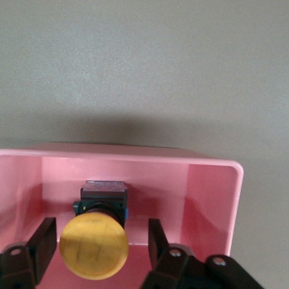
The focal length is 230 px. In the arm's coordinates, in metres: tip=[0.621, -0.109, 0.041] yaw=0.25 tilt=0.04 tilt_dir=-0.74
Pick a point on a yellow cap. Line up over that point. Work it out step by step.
Yellow cap: at (94, 253)
Spot straight below the gripper: (103, 230)
Gap right in the picture ≈ -0.003 m
Gap up in the picture ≈ 0.007 m (as if seen from straight overhead; perspective puts the point's pixel below the landing spot)
Picture right, in the arm's axes = (cos(yaw), sin(yaw)) = (cos(0.25), sin(0.25)) = (0.969, 0.247)
Picture up, in the arm's axes = (-sin(yaw), cos(yaw)) = (-0.247, 0.969)
Move = gap right × picture right + gap up × picture up = -0.003 × (0.969, 0.247) + 0.007 × (-0.247, 0.969) = (-0.005, 0.006) m
Goal = tip + move = (0.621, -0.109) + (-0.005, 0.006) = (0.616, -0.103) m
Length of the move = √((-0.005)² + 0.006²) = 0.008 m
Lined up before the move (within 0.02 m)? 0.008 < 0.02, so yes
